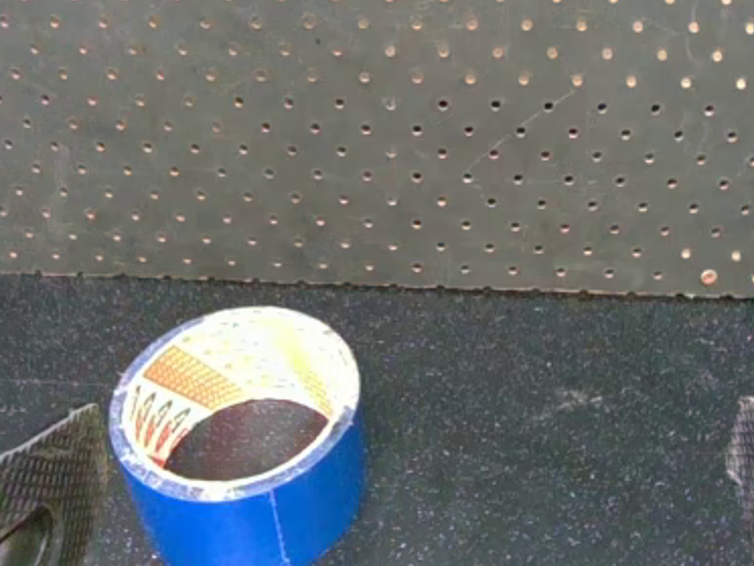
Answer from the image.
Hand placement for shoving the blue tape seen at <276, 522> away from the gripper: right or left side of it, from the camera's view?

right

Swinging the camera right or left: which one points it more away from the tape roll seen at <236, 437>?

right

